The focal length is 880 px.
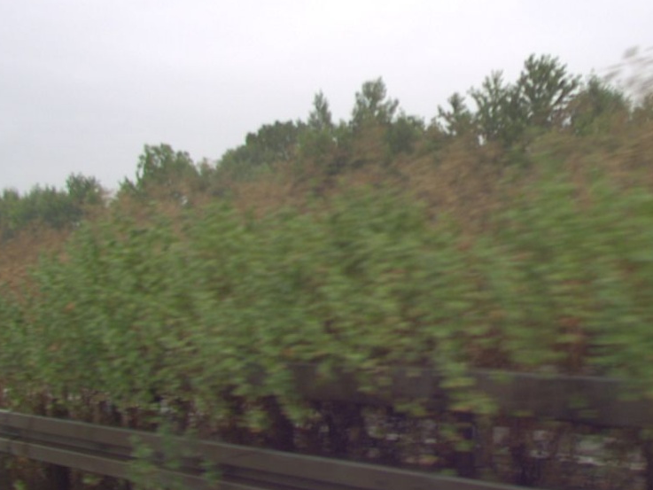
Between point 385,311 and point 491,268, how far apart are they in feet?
1.54

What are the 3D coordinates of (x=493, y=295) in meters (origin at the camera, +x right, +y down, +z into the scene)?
(0.76, 0.22, 3.93)

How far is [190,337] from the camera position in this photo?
16.6ft

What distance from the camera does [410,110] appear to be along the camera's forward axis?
3638 mm

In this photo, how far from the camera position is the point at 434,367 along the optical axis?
3690mm

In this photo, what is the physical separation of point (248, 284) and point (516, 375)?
2.01m

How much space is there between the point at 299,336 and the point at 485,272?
91 cm

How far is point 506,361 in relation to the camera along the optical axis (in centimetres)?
337

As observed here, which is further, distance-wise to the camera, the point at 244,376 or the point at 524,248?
the point at 244,376

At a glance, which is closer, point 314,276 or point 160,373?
point 314,276

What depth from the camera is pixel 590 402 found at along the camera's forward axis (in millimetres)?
3023

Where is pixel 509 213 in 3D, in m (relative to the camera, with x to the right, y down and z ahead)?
(0.79, -0.13, 3.78)

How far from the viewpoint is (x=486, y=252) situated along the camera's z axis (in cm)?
349

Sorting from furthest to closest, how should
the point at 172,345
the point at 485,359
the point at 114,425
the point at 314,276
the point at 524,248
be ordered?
the point at 114,425 > the point at 172,345 > the point at 314,276 > the point at 524,248 > the point at 485,359

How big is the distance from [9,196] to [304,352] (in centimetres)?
7900

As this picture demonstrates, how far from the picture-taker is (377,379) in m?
3.73

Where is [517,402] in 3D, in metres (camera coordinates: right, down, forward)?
(0.73, 0.58, 3.27)

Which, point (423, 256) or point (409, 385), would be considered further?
point (423, 256)

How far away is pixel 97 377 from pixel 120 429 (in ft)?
19.5

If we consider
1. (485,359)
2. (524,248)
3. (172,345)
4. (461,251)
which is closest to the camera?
(485,359)

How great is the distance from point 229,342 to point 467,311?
1574 millimetres

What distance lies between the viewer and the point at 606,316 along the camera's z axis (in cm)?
305

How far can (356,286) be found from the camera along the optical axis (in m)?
3.91
